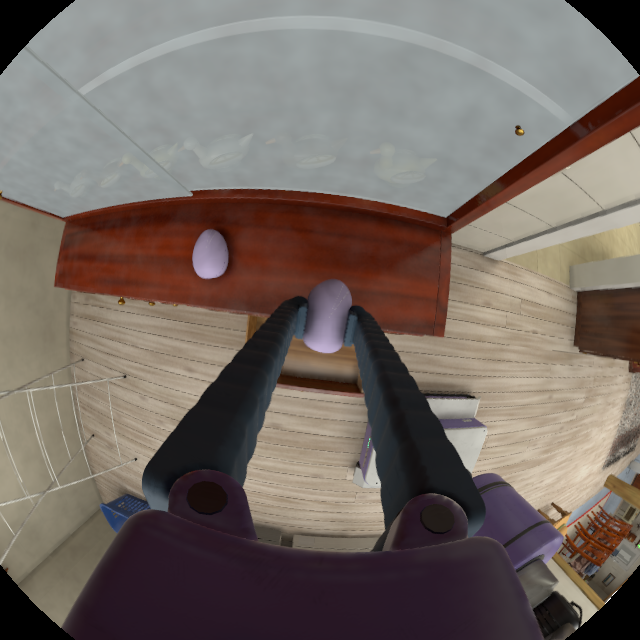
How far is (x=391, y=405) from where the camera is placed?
0.102 metres

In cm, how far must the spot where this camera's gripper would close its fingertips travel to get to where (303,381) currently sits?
69.6

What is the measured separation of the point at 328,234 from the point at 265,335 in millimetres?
293

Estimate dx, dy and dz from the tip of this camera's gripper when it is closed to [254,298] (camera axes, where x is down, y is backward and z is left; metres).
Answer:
(-0.038, -0.103, 0.120)

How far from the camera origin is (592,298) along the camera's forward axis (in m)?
0.906

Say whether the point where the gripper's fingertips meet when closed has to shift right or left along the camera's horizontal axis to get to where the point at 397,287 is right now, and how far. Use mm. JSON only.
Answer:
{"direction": "right", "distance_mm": 127}

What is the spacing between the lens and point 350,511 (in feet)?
3.644

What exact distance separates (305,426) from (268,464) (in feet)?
1.041

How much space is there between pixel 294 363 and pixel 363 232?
2.348ft

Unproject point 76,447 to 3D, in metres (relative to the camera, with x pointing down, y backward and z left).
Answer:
(1.013, -1.024, 1.934)

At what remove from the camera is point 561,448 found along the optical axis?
1.105 metres

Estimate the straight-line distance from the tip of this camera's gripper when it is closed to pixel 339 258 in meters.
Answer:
0.148

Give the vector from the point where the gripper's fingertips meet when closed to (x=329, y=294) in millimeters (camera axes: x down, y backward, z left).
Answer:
(-30, 24, -3)

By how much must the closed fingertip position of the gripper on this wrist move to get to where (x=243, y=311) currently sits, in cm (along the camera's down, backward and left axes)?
(-1.5, -10.4, 14.0)

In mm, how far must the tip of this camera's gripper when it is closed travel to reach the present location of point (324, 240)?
170

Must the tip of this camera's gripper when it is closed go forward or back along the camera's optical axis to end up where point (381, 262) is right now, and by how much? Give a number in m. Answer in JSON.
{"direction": "forward", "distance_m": 0.100}

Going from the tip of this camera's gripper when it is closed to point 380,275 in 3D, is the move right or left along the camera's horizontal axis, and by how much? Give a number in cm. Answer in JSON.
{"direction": "right", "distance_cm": 9.6}

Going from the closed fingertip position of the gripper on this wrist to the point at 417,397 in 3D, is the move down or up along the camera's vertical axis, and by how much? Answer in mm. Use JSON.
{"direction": "down", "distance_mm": 37}

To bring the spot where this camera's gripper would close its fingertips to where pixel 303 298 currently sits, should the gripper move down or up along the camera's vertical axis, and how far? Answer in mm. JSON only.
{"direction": "up", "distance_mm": 27}

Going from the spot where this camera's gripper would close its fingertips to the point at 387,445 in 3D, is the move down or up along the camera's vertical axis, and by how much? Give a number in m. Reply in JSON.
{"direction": "down", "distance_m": 0.051}
